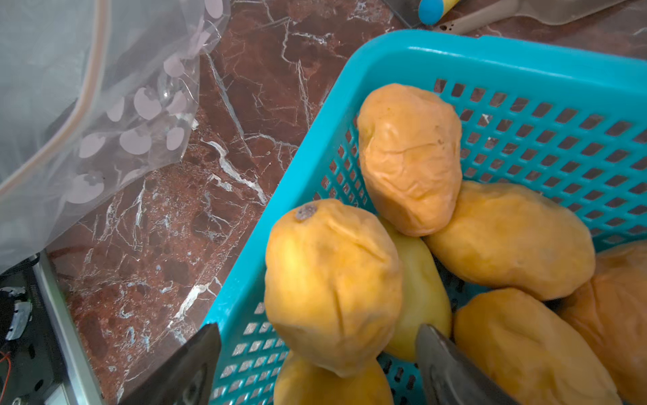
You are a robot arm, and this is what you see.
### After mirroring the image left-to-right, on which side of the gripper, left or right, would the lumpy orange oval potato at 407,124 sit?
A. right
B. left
B.

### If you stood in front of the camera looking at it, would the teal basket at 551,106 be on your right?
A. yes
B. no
B.

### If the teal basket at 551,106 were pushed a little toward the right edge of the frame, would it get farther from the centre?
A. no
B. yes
B.

